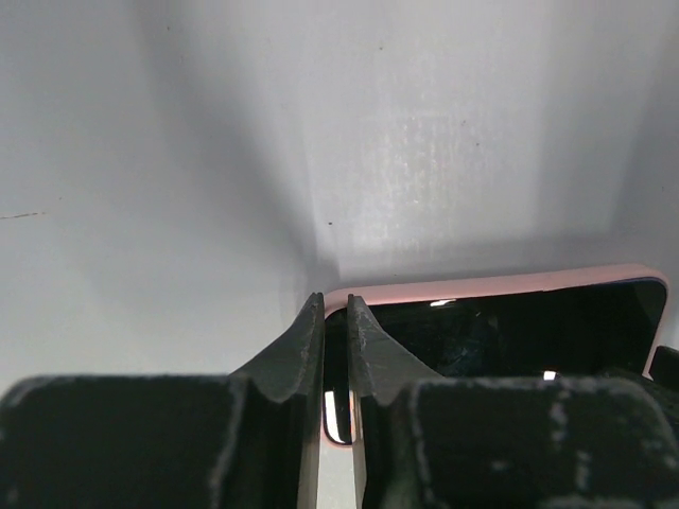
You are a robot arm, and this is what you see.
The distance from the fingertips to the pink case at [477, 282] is 5.7 centimeters.
